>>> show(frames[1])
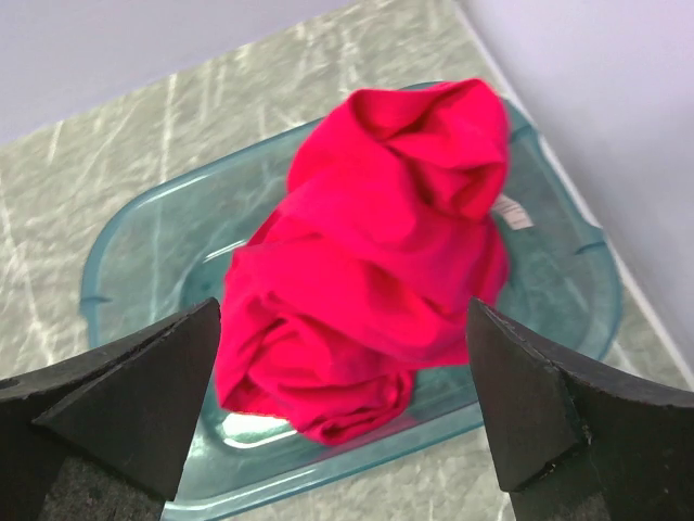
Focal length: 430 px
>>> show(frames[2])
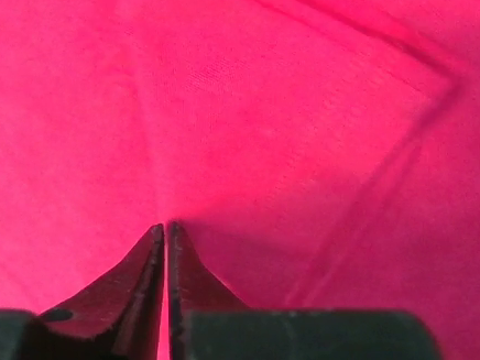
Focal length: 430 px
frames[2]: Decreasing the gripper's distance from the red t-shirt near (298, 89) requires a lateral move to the right.
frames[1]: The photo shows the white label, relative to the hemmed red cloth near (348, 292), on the right.
